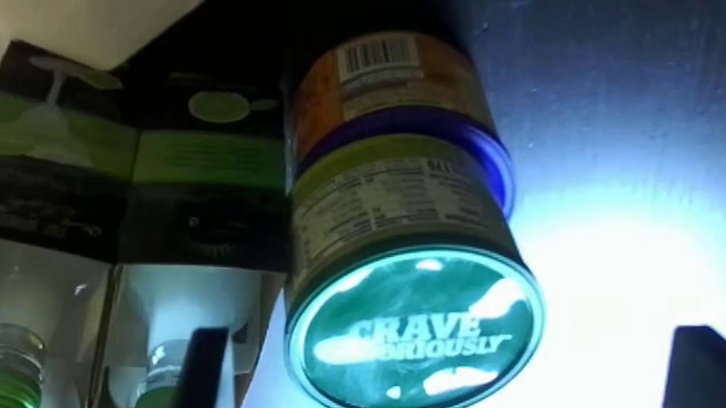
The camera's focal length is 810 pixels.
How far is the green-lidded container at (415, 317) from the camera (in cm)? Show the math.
Physical size ≈ 7.2 cm
Edges: (291, 277), (532, 277)
Size in pixels = 532 - 291 = 241 px
Distance = focal length × physical size / size in pixels = 810 × 7.2 / 241 = 24.2 cm
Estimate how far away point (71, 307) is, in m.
0.27
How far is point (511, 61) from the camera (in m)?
0.33
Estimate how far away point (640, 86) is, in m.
0.34
